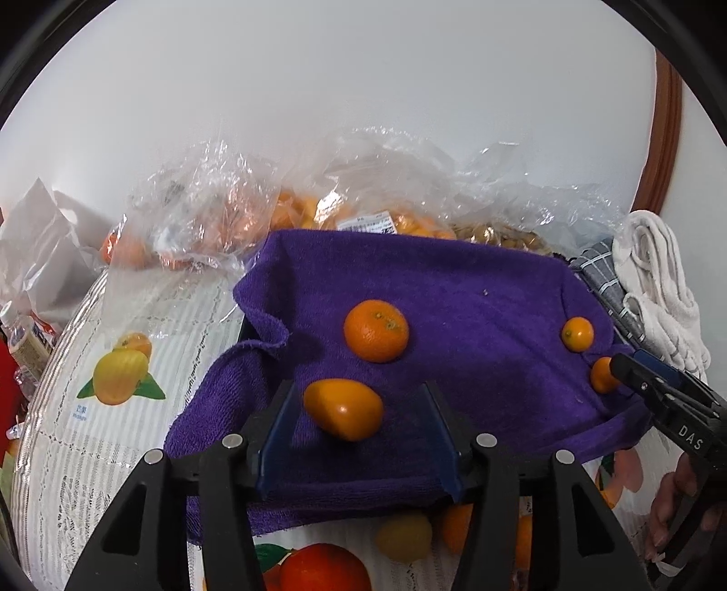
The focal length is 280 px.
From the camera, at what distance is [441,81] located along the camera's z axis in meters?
0.25

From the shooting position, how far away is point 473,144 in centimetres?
30.2

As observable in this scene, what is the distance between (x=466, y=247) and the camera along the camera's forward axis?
10.01 inches

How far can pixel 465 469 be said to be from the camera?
0.07 m

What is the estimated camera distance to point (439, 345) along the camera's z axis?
0.20 metres

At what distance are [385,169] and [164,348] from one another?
271 millimetres

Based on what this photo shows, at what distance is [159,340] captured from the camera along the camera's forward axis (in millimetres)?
173

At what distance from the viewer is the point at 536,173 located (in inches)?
13.00

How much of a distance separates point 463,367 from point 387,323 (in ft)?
0.22

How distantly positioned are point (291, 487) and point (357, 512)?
0.04 meters

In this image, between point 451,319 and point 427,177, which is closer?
point 451,319

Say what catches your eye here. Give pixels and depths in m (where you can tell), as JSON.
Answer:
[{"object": "round mandarin", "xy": [376, 331], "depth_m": 0.164}, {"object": "purple towel", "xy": [477, 318], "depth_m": 0.223}, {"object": "oval orange fruit", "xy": [343, 409], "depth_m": 0.127}, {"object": "tablecloth", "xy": [114, 378]}]

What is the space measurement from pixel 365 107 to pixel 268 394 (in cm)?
32.8

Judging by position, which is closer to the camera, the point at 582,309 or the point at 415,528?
the point at 415,528

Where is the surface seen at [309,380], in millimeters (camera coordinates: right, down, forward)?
(-30, 40, 165)

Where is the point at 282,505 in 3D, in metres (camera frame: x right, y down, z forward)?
(-0.030, 0.074, 0.088)

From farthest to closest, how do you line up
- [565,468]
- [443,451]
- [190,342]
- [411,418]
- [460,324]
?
[460,324] > [190,342] > [411,418] > [443,451] > [565,468]

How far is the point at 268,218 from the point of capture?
0.783ft
